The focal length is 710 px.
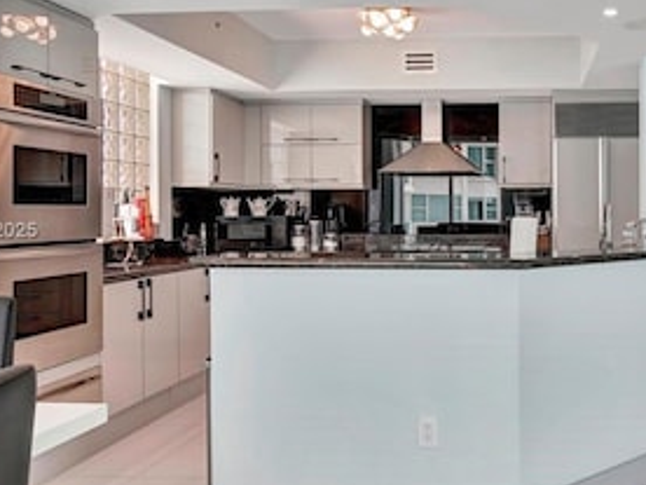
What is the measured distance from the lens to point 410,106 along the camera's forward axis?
665 centimetres

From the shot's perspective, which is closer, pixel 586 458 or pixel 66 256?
pixel 586 458

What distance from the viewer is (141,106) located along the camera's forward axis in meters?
5.95

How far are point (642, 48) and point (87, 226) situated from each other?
3354 mm

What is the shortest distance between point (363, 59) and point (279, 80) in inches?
29.2

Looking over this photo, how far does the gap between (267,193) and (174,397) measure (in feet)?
8.10

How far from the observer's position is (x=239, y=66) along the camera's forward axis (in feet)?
18.4

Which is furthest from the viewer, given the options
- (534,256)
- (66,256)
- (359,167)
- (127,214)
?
(359,167)

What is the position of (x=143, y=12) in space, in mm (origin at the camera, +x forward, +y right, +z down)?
(3938, -873, -1180)

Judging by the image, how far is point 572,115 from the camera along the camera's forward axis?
5836 mm

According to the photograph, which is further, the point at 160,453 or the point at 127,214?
the point at 127,214

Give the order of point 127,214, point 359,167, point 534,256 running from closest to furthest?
point 534,256 < point 127,214 < point 359,167

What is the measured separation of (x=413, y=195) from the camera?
262 inches

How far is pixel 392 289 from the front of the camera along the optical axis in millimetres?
2740

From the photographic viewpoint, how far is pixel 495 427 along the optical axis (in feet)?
8.71

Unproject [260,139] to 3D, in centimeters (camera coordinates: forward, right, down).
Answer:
(670, -50, -93)

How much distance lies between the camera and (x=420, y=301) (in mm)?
2706

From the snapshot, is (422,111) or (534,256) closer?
(534,256)

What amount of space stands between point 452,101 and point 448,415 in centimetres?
429

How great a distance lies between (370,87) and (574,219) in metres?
2.07

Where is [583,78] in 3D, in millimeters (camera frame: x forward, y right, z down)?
(5251, 2037, -1289)

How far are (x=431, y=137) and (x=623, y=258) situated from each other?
3730 millimetres

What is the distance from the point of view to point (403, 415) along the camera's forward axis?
2.73 metres
